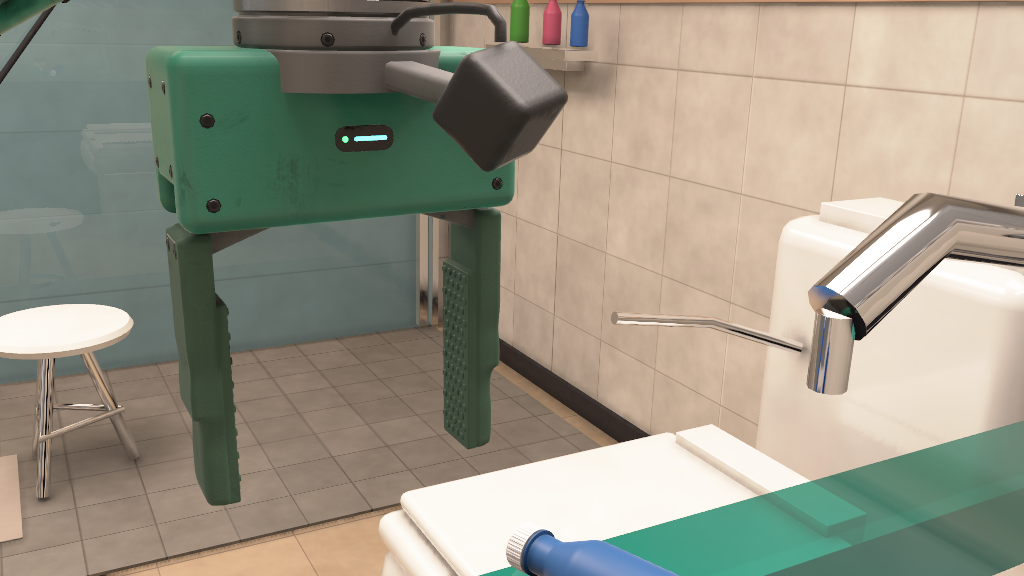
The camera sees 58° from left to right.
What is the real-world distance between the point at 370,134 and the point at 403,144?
1.2cm

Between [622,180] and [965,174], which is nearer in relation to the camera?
[965,174]

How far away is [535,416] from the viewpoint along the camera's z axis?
10.421ft

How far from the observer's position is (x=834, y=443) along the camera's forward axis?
158.1 centimetres

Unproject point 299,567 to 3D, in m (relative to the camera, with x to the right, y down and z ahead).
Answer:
(-0.527, 0.694, 2.286)

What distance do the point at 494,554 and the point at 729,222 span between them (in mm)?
1478

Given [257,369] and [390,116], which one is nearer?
[390,116]

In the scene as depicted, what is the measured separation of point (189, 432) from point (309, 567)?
35.55 inches

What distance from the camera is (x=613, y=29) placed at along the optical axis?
9.304 feet

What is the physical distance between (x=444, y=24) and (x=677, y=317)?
2.588 m

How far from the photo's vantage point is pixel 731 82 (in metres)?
2.406

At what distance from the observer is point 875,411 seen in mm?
1497

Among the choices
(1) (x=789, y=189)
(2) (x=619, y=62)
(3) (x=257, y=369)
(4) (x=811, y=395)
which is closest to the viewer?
(4) (x=811, y=395)

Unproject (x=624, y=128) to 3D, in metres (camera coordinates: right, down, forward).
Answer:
(0.347, -0.492, 2.841)

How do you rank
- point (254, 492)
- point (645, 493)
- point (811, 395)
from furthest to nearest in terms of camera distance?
point (254, 492) → point (811, 395) → point (645, 493)

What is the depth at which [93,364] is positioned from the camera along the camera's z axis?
2.645 m

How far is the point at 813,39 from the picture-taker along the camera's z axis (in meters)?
2.151

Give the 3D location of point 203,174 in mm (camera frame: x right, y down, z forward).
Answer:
(-89, -33, 265)

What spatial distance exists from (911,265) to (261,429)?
2.794m

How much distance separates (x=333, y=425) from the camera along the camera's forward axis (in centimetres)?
305.9

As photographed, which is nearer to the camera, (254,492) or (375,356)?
(254,492)

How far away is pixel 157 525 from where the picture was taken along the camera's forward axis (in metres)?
2.431

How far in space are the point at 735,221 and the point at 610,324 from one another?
70.3 cm
